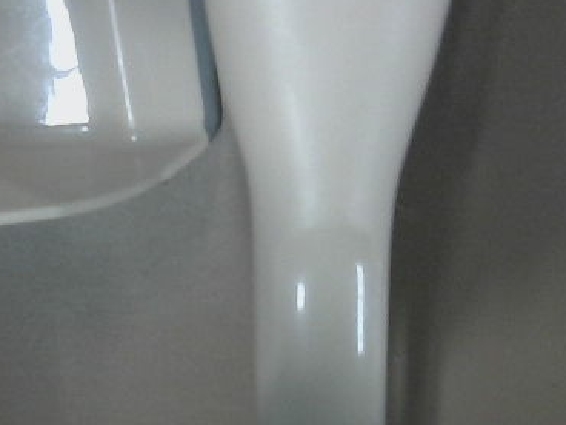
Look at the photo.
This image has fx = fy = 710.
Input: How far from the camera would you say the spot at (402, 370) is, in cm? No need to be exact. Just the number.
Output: 20
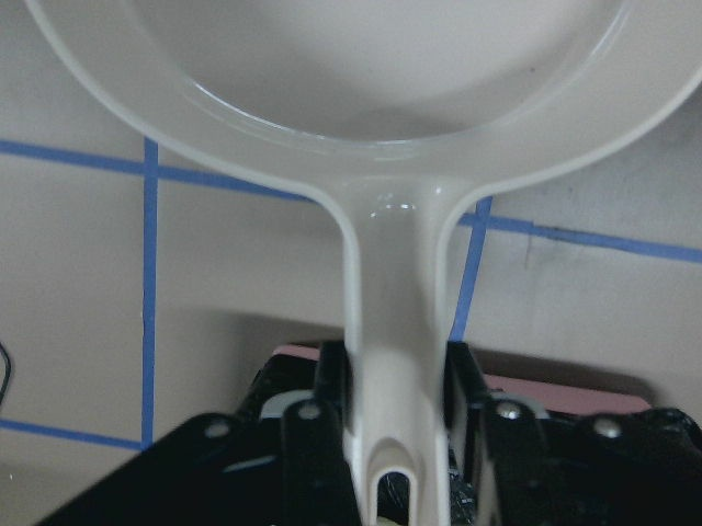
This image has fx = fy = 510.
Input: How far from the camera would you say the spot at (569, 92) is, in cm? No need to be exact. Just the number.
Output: 19
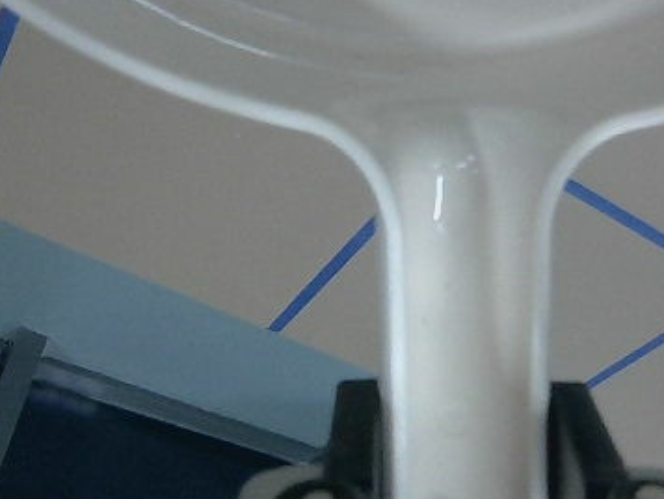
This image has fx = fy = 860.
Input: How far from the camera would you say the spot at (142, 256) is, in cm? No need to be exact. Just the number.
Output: 64
